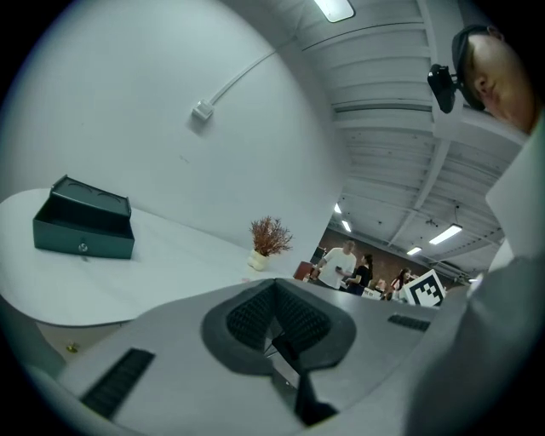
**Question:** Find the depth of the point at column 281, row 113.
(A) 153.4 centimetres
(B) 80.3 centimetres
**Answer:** B

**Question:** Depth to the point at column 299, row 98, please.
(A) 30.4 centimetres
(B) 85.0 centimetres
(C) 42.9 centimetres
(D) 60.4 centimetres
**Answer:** B

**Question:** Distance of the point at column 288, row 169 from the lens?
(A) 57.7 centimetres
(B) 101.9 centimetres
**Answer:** B

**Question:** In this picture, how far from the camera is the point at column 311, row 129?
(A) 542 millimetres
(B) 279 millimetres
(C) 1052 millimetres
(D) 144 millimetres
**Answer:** C

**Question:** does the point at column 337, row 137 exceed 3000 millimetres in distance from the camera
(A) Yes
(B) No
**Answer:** B

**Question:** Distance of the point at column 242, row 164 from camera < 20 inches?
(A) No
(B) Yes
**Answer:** A

